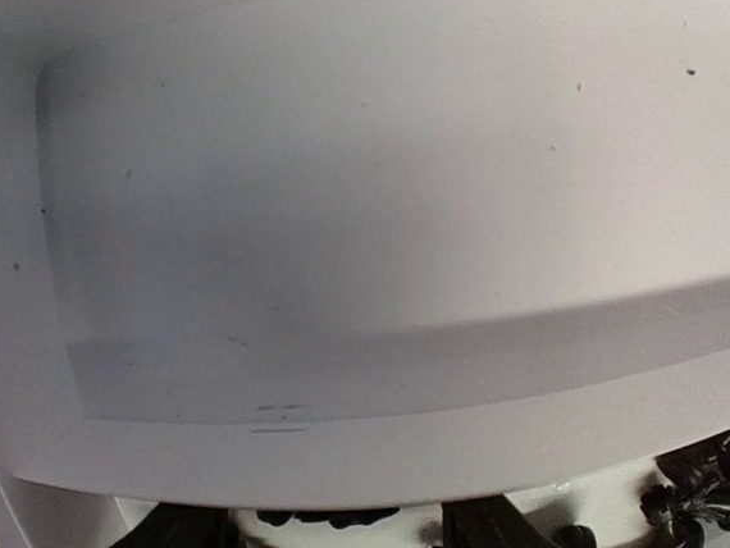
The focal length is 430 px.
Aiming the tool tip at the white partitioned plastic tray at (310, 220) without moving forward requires 0.2 inches to the left and 2.2 inches up.
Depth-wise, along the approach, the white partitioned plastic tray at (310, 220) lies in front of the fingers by 0.9 inches.
